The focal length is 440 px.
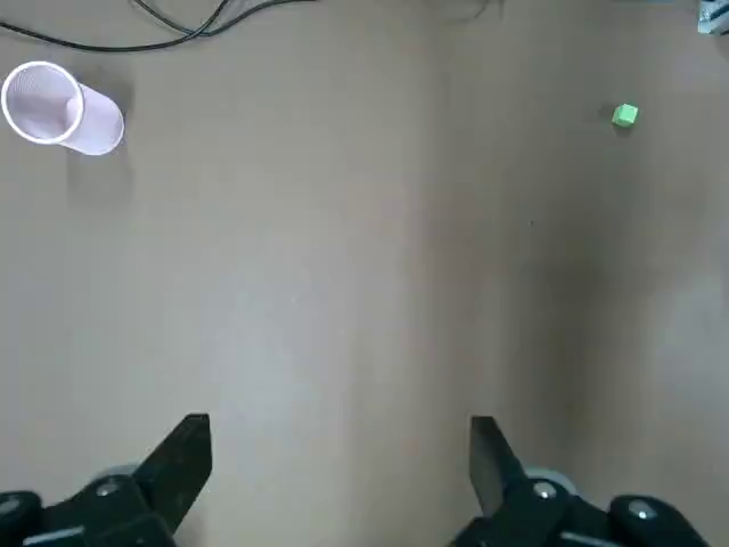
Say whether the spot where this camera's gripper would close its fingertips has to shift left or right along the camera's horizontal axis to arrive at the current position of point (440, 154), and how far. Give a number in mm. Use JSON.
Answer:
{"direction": "right", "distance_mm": 110}

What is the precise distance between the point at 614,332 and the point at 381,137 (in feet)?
1.42

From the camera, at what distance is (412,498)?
650 millimetres

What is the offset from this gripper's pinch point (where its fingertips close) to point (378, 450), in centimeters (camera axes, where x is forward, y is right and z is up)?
(48.9, 2.6, -19.9)

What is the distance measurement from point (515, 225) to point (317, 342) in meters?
0.32

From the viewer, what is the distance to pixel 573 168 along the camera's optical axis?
609 millimetres

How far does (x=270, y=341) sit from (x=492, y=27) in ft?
1.74

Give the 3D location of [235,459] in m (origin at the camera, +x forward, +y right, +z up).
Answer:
(0.647, -0.193, -0.265)

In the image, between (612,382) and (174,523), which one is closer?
(174,523)

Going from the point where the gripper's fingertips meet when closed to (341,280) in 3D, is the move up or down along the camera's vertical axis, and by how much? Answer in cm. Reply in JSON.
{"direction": "up", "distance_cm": 4.9}

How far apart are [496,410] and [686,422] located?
27.9 centimetres

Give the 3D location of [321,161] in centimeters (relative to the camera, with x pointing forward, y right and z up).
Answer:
(61.1, -6.2, 16.4)

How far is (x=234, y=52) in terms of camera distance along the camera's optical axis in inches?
23.59

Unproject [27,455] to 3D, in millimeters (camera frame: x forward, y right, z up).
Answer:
(647, -499, -259)

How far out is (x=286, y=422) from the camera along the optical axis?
64.2cm

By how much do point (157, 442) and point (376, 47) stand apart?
643mm

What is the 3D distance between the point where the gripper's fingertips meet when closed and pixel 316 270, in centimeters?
47.5

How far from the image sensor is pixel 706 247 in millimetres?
615

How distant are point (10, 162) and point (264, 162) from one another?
0.36 meters

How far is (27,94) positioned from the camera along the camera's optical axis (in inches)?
21.55

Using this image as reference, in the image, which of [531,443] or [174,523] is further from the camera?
[531,443]

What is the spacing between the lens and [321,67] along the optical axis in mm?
601

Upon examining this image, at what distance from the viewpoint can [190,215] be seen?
0.62 m

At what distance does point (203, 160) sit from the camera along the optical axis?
2.002 ft
